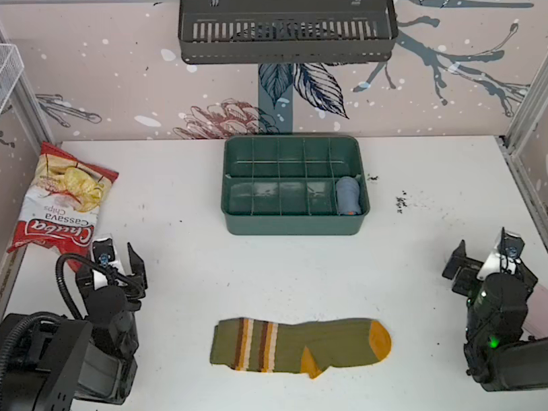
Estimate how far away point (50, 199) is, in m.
1.03
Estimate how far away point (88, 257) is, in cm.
87.0
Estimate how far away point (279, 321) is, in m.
0.92
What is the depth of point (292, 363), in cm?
85.6
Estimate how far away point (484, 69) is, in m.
1.11
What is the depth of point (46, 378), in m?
0.47
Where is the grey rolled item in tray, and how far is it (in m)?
(348, 191), 1.044 m
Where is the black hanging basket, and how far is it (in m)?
(217, 26), 0.953 m
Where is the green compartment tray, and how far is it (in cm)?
(274, 184), 110.8 cm
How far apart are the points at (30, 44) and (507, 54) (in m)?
1.04
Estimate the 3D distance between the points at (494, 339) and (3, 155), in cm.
104.7
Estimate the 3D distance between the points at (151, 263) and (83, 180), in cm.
24.5
